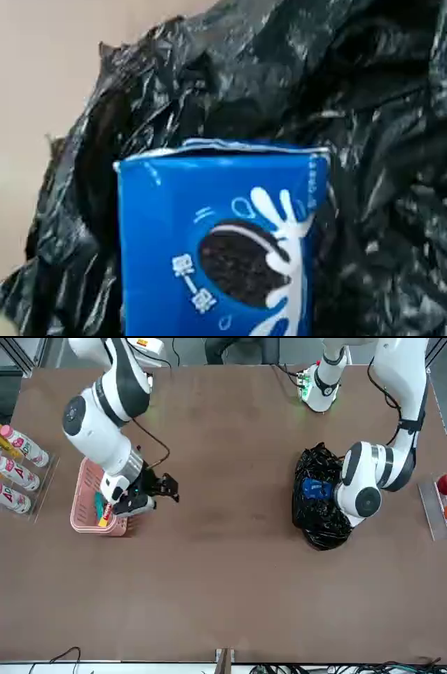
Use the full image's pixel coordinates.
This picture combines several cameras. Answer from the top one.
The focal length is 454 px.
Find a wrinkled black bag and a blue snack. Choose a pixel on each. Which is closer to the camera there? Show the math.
Wrinkled black bag: at (438, 145), depth ~ 18.8 cm
Blue snack: at (221, 285), depth ~ 9.1 cm
Compare the depths: 9.1 < 18.8
Answer: blue snack
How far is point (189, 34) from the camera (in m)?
0.239
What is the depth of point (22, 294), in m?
0.277
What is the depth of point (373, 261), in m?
0.224
